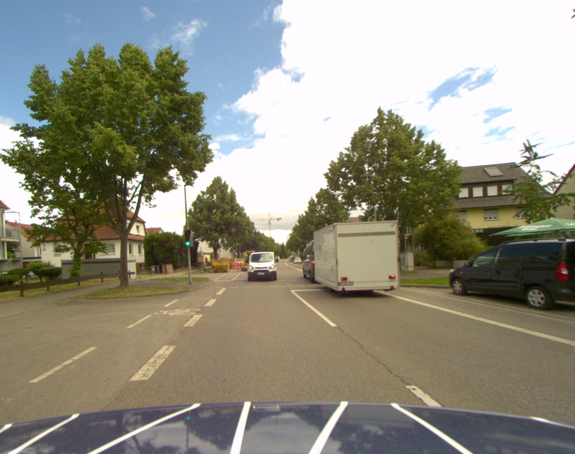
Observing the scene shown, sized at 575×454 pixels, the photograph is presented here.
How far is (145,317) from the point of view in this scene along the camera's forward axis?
7.85 metres

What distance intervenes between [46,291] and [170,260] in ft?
60.4

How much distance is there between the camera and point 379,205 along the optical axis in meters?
22.0

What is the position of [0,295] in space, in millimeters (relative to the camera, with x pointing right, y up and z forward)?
(-11902, -2758, 10051)

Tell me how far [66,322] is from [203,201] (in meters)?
36.7

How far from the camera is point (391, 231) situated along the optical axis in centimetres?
1018

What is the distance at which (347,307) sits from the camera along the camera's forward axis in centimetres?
945

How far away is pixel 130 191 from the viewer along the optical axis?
14781 mm

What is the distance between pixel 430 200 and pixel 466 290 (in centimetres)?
1233

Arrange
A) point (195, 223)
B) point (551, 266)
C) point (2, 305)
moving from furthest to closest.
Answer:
point (195, 223), point (2, 305), point (551, 266)

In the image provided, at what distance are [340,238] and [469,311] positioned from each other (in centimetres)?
413

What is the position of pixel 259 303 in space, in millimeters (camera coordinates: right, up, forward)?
(-1118, -2812, 10246)

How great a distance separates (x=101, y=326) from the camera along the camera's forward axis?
6680 millimetres

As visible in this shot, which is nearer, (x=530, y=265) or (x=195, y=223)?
(x=530, y=265)

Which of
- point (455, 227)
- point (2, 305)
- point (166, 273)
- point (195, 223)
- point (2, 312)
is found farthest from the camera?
point (195, 223)

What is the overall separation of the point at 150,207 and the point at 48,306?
25.2ft

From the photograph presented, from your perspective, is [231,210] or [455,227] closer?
[455,227]

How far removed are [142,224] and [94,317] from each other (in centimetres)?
3297

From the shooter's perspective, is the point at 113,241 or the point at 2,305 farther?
the point at 113,241

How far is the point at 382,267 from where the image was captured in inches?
400

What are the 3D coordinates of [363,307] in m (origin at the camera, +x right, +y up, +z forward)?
(2.33, -2.58, 9.30)

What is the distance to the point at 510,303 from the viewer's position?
9.91 m

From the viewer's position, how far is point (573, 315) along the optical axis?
8049mm
